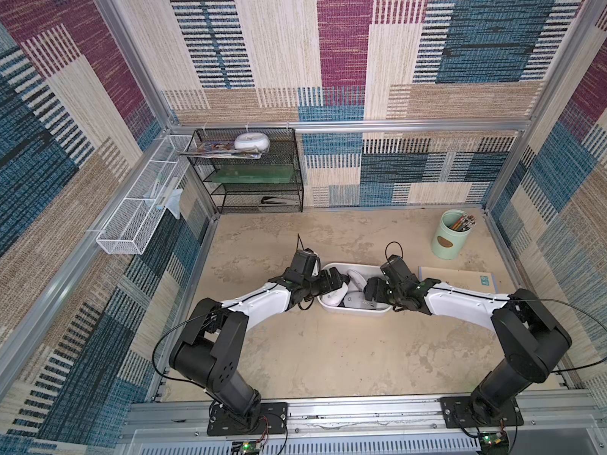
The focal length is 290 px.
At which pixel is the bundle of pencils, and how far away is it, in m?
(465, 222), 0.940 m
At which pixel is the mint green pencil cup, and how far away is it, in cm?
(447, 243), 99.4 cm
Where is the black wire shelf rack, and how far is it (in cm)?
(235, 189), 117.1 cm
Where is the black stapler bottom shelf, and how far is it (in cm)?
(276, 200), 111.2 cm
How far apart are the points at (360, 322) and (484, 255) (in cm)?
54.0
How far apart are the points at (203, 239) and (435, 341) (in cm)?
96.4
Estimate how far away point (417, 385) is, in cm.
80.3
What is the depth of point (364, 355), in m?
0.850
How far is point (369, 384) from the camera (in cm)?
80.6
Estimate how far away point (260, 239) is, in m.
1.139
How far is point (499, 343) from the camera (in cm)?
49.4
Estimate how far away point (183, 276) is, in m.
1.041
